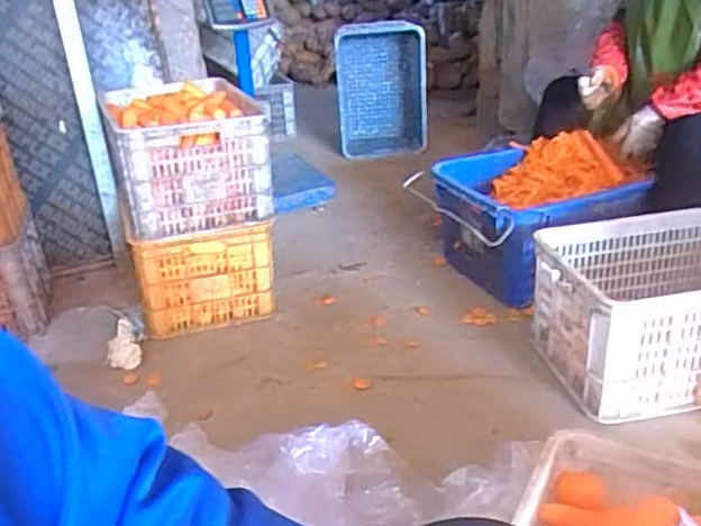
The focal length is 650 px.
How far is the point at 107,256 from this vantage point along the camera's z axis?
2055mm

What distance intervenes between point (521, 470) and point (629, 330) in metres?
0.427

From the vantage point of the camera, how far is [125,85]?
6.872 ft

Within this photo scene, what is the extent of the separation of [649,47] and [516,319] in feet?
2.646

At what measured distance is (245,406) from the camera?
150.7cm

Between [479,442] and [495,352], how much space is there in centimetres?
34.2

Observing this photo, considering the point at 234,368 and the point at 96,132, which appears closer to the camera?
the point at 234,368

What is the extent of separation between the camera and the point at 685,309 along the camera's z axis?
3.969 feet

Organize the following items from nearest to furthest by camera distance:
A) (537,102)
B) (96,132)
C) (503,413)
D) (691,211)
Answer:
(503,413)
(691,211)
(96,132)
(537,102)

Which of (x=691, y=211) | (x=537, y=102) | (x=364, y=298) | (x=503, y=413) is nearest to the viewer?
(x=503, y=413)

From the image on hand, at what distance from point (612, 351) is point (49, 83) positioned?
69.72 inches

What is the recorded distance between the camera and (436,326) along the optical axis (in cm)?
165.1

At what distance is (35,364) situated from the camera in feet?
1.129

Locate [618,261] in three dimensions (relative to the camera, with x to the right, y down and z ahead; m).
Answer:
(0.634, -0.004, 1.547)

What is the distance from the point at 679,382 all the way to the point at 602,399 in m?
0.161

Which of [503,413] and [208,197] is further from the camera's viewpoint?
[208,197]

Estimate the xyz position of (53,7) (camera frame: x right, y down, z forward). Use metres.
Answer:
(-0.893, -0.768, 1.965)

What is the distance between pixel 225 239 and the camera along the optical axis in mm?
1612

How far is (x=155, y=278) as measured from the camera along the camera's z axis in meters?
1.624

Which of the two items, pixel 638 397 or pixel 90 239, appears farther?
pixel 90 239

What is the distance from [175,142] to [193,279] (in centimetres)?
34.3

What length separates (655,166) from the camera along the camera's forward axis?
5.764 ft

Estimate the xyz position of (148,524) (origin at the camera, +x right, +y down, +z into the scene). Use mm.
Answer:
(-106, 138, 344)
